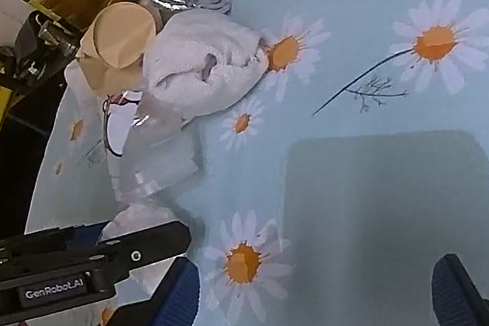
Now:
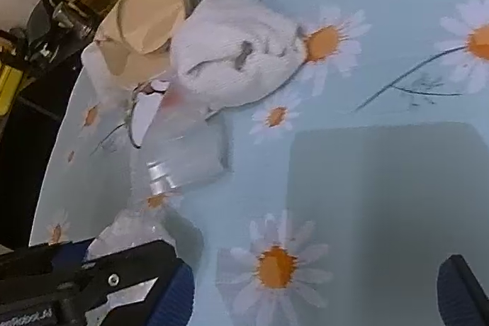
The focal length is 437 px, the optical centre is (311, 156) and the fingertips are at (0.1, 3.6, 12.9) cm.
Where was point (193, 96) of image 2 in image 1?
[164, 106]
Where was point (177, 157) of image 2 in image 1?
[155, 164]
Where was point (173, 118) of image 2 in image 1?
[149, 128]
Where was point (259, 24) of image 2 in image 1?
[223, 37]
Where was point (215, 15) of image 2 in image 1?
[183, 30]
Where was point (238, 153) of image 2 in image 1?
[211, 158]
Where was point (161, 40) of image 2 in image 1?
[135, 55]
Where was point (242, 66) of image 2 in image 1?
[207, 78]
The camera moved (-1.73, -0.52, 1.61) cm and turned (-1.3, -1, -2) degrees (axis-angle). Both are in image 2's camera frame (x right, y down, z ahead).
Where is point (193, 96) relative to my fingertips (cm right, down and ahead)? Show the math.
In image 1: (164, 106)
Lens distortion: too large to triangulate
Estimated depth: about 23.3 cm
Right of the camera: about -6.5 cm
Down from the camera: about -3.4 cm
Offset = (right, down, depth) - fingertips = (-6.5, -3.4, 23.3) - (0.1, 3.6, 12.9) = (-6.6, -7.0, 10.4) cm
Between the fingers? no
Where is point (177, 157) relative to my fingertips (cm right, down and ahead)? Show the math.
In image 1: (155, 164)
Lens distortion: too large to triangulate
Estimated depth: about 23.6 cm
Right of the camera: about -7.5 cm
Down from the camera: about 0.1 cm
Offset = (right, down, depth) - fingertips = (-7.5, 0.1, 23.6) - (0.1, 3.6, 12.9) = (-7.6, -3.5, 10.7) cm
Between the fingers? no
